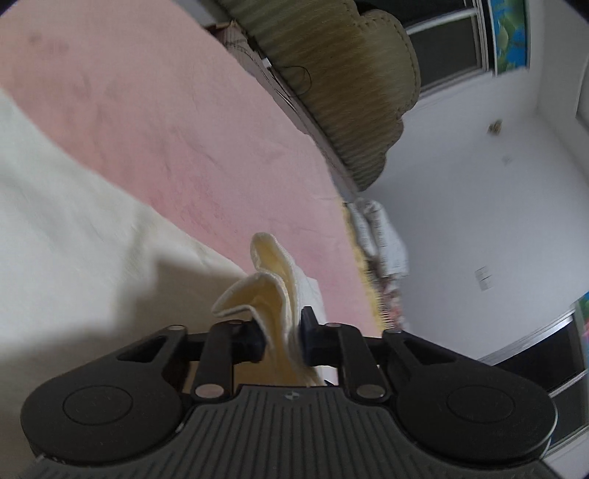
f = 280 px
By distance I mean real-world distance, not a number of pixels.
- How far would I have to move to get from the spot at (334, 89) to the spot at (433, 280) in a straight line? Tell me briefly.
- Estimated: 1.64 meters.
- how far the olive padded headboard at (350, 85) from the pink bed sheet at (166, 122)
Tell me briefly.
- The distance is about 1.65 meters.
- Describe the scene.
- A black two-fingered gripper is at a raised fold of cream cloth on a bed with a pink sheet. A padded olive-brown headboard stands at the far end of the bed, with a bundle of whitish cloth beside the bed. The view is tilted, with white walls and dark window panes on the right.
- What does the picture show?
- A black gripper at a fold of cream fabric on a pink-sheeted bed in a white-walled room.
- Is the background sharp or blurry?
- Blurry
